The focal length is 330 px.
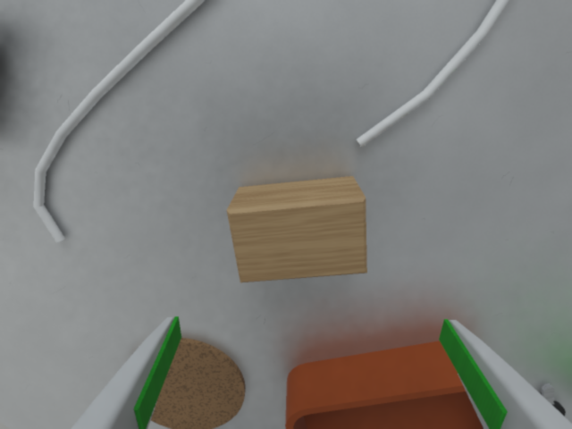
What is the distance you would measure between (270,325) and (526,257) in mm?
161

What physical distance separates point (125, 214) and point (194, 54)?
0.097 metres

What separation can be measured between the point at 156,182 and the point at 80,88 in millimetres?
58

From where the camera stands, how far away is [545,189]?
177mm

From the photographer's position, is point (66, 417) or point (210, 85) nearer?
point (210, 85)

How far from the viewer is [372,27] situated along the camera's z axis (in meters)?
0.151

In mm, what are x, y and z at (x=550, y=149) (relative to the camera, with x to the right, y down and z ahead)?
(136, -33, 169)

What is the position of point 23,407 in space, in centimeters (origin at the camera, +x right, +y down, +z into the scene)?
(-20.3, 15.0, 25.5)

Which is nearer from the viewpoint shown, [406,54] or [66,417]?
[406,54]

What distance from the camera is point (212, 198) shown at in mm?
185

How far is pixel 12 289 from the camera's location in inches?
8.36

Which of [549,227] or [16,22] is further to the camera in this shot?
[549,227]

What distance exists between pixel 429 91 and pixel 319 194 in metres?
0.072

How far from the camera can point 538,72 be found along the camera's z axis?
0.512 feet

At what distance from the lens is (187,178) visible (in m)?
0.181

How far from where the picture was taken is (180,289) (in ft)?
0.684

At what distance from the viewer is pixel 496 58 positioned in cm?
15.4
